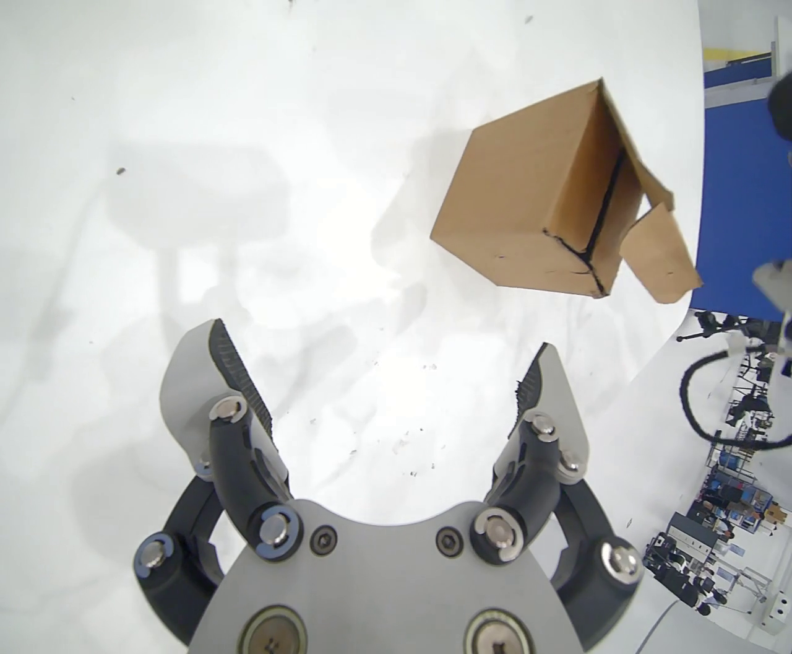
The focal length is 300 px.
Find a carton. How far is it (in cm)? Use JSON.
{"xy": [526, 211], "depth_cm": 13.9}
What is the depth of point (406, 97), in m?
0.164
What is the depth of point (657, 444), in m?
3.472
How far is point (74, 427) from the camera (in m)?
0.121
